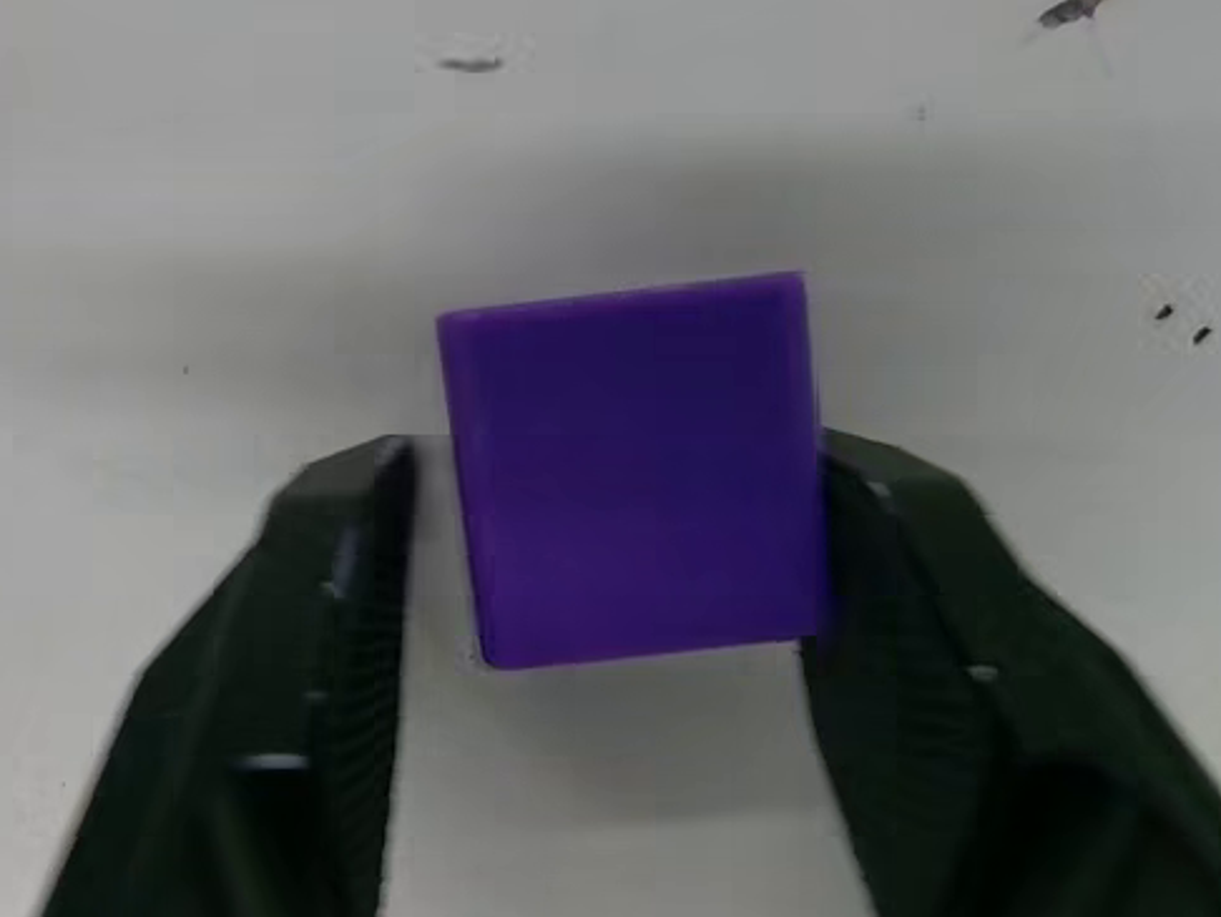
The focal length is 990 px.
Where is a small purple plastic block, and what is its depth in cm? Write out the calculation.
Pixel: (636, 430)
Endpoints: (619, 294), (659, 651)
Apparent size = √((659 − 619)² + (651 − 294)²) = 359 px
Real size ≈ 2.9 cm
Depth = focal length × real size ÷ apparent size = 990 × 2.9 ÷ 359 = 8.0 cm
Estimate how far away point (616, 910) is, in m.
0.077
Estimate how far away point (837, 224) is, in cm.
9.8
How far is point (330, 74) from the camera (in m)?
0.099
